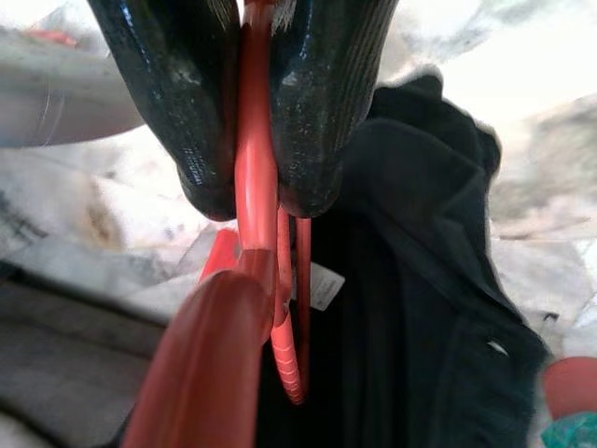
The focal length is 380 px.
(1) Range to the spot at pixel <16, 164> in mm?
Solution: 1018 millimetres
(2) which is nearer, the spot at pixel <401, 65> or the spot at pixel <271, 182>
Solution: The spot at pixel <271, 182>
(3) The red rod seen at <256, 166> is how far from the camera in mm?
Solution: 69 millimetres
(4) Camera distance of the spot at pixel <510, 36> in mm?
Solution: 651 millimetres
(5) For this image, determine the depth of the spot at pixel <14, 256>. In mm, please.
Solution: 1214 millimetres
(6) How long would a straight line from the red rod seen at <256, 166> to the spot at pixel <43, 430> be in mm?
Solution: 1135 millimetres
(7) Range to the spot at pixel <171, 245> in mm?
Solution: 1070 millimetres
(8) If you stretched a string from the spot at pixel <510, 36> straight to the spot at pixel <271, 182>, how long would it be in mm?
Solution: 761 millimetres
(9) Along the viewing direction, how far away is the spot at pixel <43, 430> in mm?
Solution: 892 millimetres
